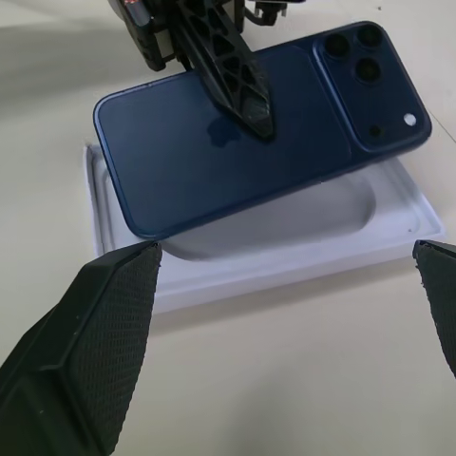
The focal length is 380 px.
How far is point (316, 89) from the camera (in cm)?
17.8
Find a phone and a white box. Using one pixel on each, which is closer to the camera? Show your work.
Phone: pixel (187, 168), depth ~ 16.9 cm
White box: pixel (365, 218), depth ~ 20.8 cm
Compare the depths: 16.9 < 20.8
Answer: phone
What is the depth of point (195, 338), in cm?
15.9
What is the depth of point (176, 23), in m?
0.176
